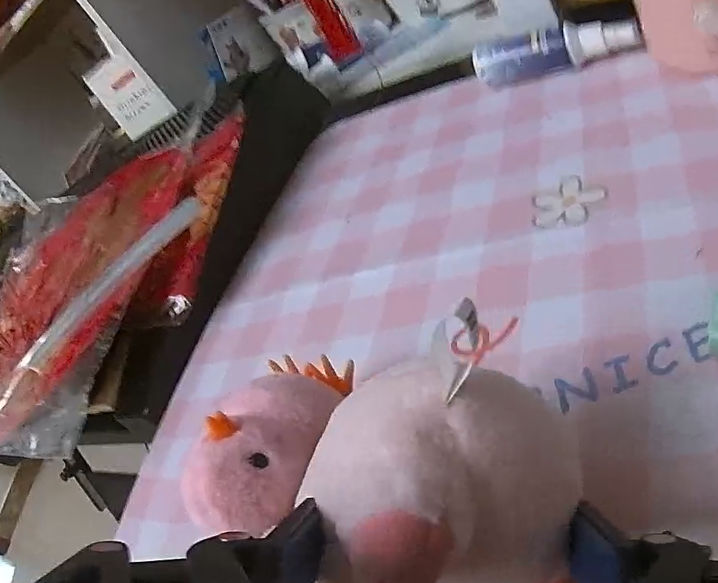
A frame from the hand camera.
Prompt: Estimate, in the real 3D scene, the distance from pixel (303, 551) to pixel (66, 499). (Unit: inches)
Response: About 85.6 in.

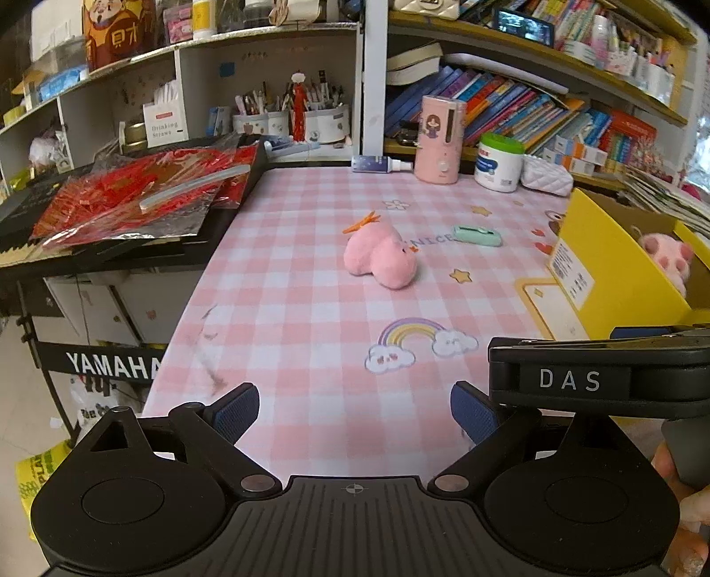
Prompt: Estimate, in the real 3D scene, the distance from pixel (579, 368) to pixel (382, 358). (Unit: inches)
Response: About 8.3 in.

